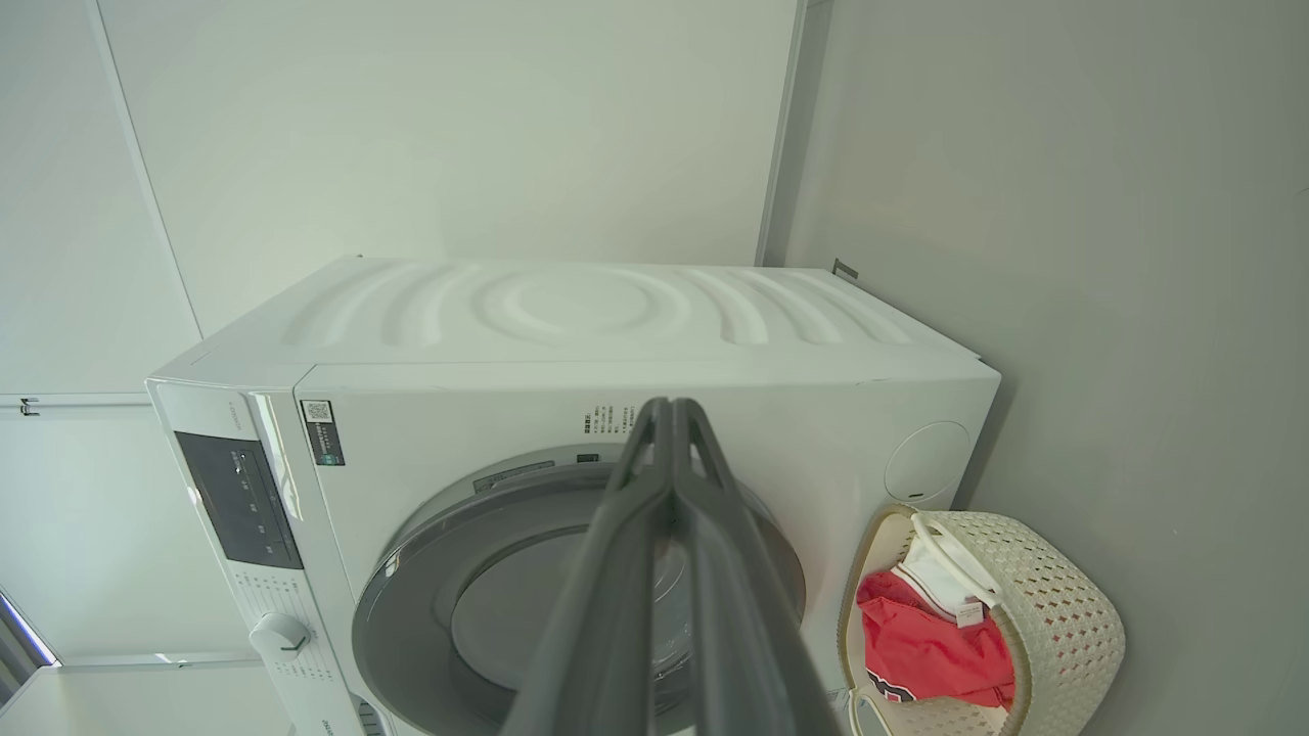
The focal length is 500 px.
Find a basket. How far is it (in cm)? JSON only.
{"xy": [1084, 625], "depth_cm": 37.8}
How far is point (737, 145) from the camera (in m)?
0.901
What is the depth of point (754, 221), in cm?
96.5
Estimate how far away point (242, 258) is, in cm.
88.3
